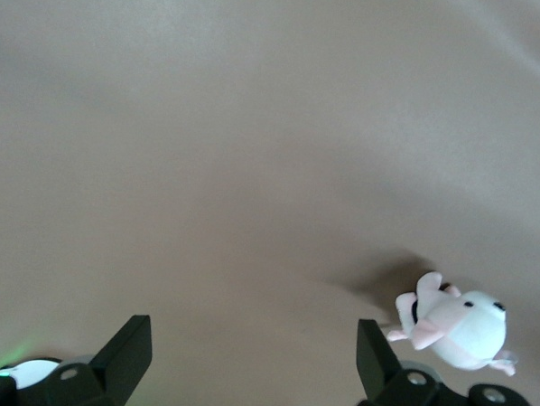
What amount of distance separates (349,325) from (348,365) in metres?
0.092

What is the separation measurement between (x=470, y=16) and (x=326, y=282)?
443 mm

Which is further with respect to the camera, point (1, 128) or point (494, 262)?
point (494, 262)

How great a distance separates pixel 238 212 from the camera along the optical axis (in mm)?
553

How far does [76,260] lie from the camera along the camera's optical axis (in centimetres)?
57.8

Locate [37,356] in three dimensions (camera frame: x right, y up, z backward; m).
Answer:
(-0.424, -0.280, -0.636)

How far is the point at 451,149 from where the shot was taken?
526mm

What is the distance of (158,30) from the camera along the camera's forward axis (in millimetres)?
475

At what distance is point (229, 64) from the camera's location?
48.7cm

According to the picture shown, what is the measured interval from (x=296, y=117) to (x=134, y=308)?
42.3 centimetres

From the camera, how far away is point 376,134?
517mm

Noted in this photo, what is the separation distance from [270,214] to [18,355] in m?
0.533

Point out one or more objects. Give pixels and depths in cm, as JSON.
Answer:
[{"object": "puppy plush", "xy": [454, 329], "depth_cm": 45.5}]

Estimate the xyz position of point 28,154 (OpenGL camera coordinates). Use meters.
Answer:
(-0.361, 0.073, -0.526)

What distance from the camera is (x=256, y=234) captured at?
0.565m

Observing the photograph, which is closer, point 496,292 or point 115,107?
point 115,107

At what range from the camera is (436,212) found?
0.557 meters
